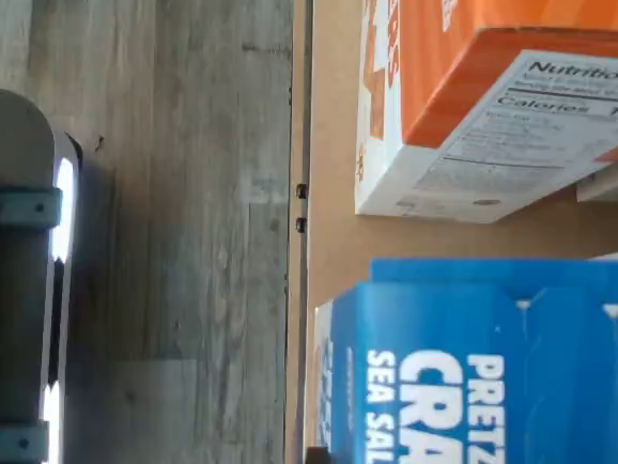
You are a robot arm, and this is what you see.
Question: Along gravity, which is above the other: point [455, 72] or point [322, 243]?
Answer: point [455, 72]

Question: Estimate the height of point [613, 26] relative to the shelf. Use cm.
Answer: 20.9

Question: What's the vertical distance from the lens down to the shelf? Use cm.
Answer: 31.9

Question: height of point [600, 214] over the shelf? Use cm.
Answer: 0.0

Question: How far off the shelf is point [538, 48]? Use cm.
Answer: 20.1

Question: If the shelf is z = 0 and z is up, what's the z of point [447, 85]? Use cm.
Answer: 17.8

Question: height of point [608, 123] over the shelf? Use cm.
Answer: 16.4

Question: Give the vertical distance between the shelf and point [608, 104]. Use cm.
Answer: 17.6

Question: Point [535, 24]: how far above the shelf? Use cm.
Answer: 20.9

